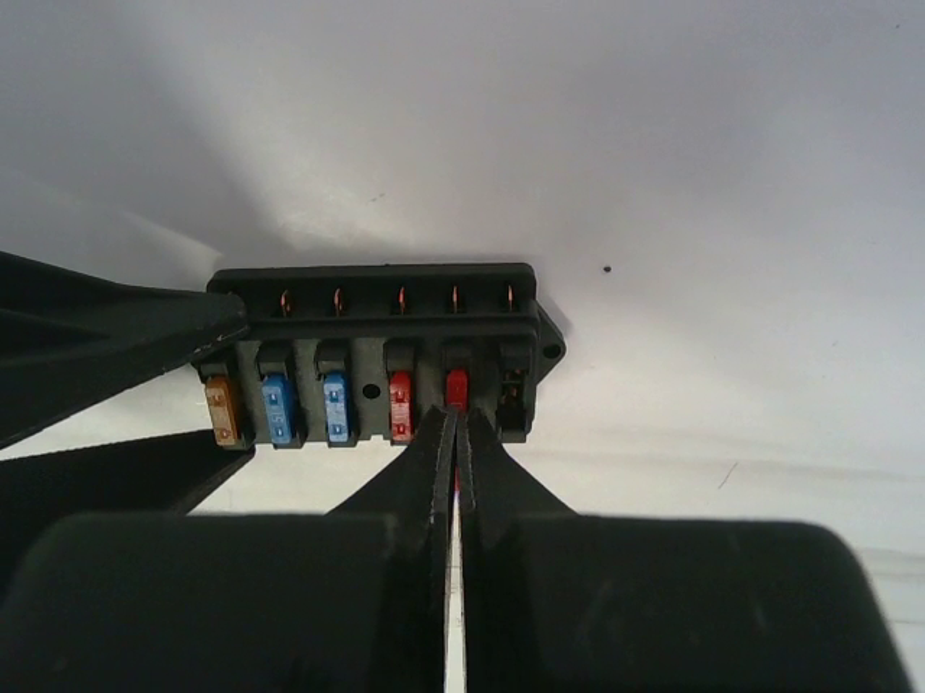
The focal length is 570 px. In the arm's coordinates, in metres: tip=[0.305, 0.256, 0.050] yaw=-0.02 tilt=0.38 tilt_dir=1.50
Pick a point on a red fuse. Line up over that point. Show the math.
Red fuse: at (399, 386)
Spot straight below the gripper: (445, 395)
Offset right in the picture: about -0.012 m
Offset up in the picture: about 0.007 m
Picture right, in the arm's axes = (cos(yaw), sin(yaw)) = (cos(-0.02), sin(-0.02)) = (1.000, -0.020)
Picture up, in the arm's axes = (-sin(yaw), cos(yaw)) = (0.020, 1.000)
Move = offset right * picture right + offset up * picture up = -0.012 * (1.000, -0.020) + 0.007 * (0.020, 1.000) = (-0.012, 0.007) m
Goal = tip + move = (0.305, 0.256) + (-0.012, 0.007) = (0.293, 0.263) m
Distance to move = sqrt((-0.012)^2 + 0.007^2) = 0.014 m
Lined up before the move (within 0.02 m)? 0.014 < 0.02, so yes
